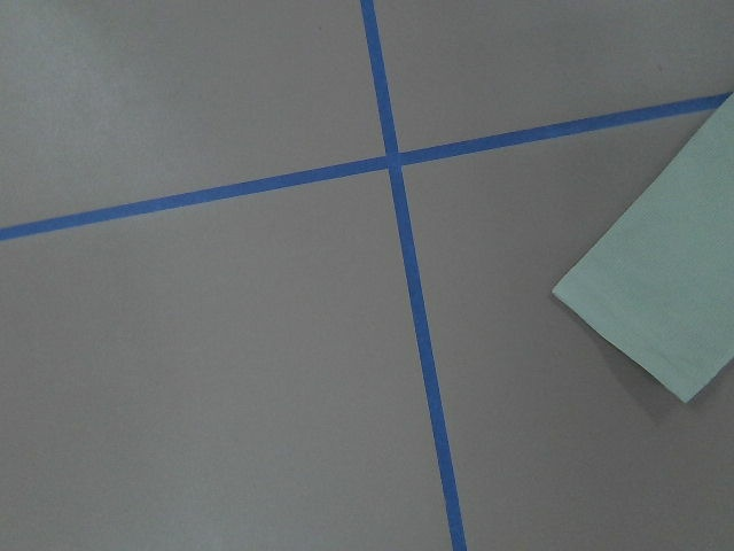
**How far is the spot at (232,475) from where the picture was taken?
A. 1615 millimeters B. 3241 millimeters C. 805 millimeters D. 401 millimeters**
D

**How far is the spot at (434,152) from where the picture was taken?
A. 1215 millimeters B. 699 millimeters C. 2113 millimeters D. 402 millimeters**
D

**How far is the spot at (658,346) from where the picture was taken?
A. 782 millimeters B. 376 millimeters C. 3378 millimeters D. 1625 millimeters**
B

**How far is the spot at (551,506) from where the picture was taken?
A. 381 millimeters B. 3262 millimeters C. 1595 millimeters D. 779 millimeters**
A

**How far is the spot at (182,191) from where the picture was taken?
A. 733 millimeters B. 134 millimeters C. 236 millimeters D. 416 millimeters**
D

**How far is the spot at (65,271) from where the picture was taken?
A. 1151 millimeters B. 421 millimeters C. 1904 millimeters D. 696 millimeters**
B

